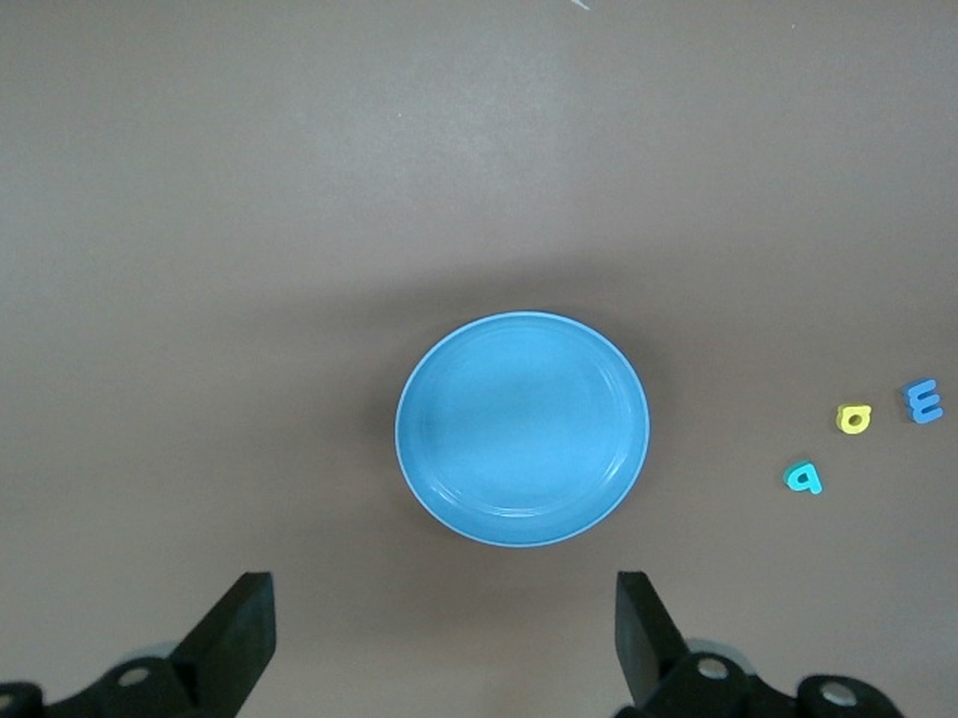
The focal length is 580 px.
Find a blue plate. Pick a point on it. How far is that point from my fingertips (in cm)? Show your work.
Where the fingertips would meet: pixel (447, 584), depth: about 16.4 cm
Blue plate: pixel (524, 412), depth: about 46.6 cm
Forward = object depth - fingertip depth = 46.6 - 16.4 = 30.2 cm
Right of the fingertips: about 4.3 cm
Down from the fingertips: about -2.5 cm
Straight-line distance = sqrt(forward^2 + right^2 + down^2) = sqrt(30.2^2 + 4.3^2 + (-2.5)^2) = 30.6 cm
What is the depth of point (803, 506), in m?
0.50
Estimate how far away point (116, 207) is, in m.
0.42
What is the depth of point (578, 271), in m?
0.44
